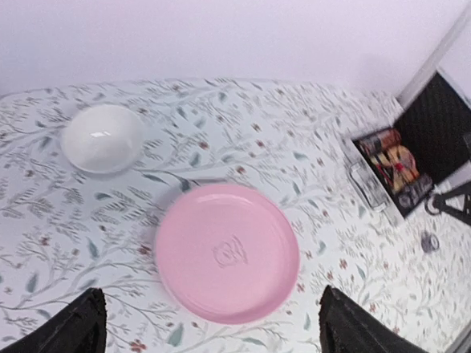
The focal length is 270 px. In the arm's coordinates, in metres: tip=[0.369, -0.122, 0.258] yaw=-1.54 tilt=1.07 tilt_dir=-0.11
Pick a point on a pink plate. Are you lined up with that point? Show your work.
Pink plate: pixel (227, 251)
Going straight down, the gripper lands at: (164, 323)
Error right in the image ≈ 0.080 m
Error up in the image ≈ 0.100 m
Image right, in the arm's axes = (cos(yaw), sin(yaw)) = (cos(-1.54), sin(-1.54)) = (0.031, -1.000)
Image up, in the arm's axes = (-sin(yaw), cos(yaw)) = (1.000, 0.031)
Move = error right × image right + error up × image up = 0.080 × (0.031, -1.000) + 0.100 × (1.000, 0.031) = (0.102, -0.077) m
Goal = tip + move = (0.369, -0.122) + (0.102, -0.077) = (0.471, -0.199) m
Distance to move = √(0.102² + (-0.077)²) = 0.128 m
Lined up (within 0.02 m)? 0.128 ≥ 0.02, so no
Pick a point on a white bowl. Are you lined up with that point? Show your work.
White bowl: pixel (103, 139)
Going straight down, the gripper lands at: (164, 323)
Error right in the image ≈ -0.114 m
Error up in the image ≈ 0.246 m
Image right, in the arm's axes = (cos(yaw), sin(yaw)) = (cos(-1.54), sin(-1.54)) = (0.031, -1.000)
Image up, in the arm's axes = (-sin(yaw), cos(yaw)) = (1.000, 0.031)
Move = error right × image right + error up × image up = -0.114 × (0.031, -1.000) + 0.246 × (1.000, 0.031) = (0.242, 0.122) m
Goal = tip + move = (0.369, -0.122) + (0.242, 0.122) = (0.611, 0.000) m
Distance to move = √(0.242² + 0.122²) = 0.271 m
Lined up (within 0.02 m)? 0.271 ≥ 0.02, so no
